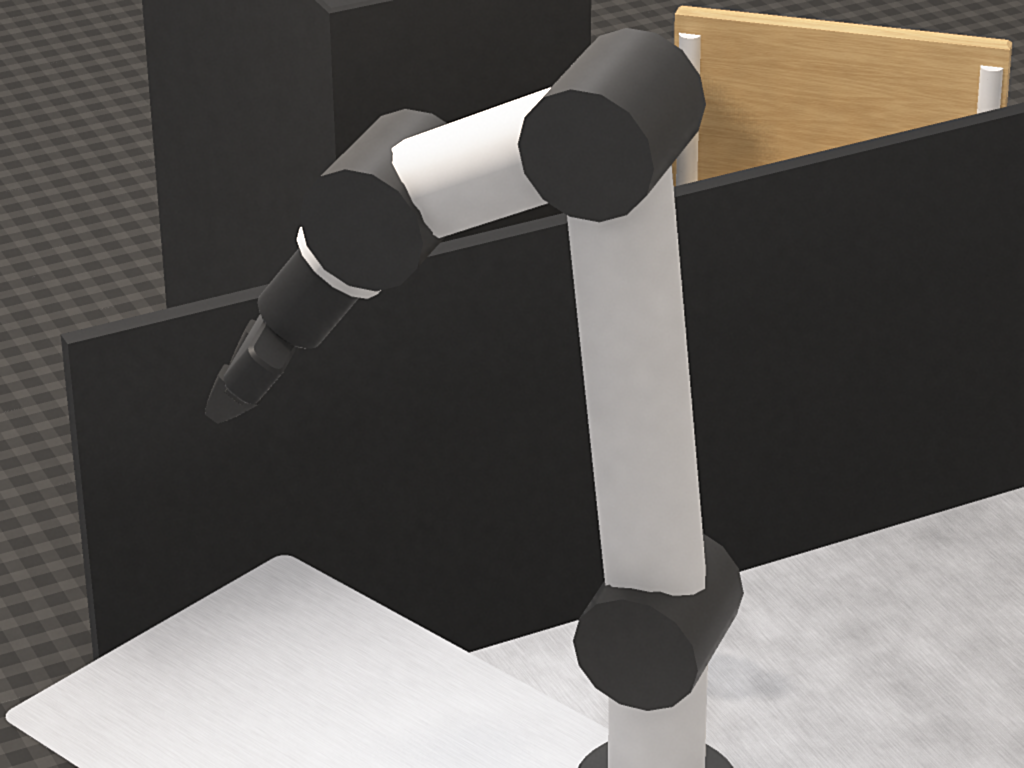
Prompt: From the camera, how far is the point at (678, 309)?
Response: 7.2 feet

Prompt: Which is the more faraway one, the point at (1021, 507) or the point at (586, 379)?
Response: The point at (1021, 507)

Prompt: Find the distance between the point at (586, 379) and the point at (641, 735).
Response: 1.0 feet

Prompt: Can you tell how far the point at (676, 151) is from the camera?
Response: 7.0 feet

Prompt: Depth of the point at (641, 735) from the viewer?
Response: 7.7 feet

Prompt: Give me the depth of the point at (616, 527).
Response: 7.4 feet

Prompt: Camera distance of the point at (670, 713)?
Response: 7.7 feet

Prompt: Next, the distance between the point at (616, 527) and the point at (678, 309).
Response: 0.6 feet

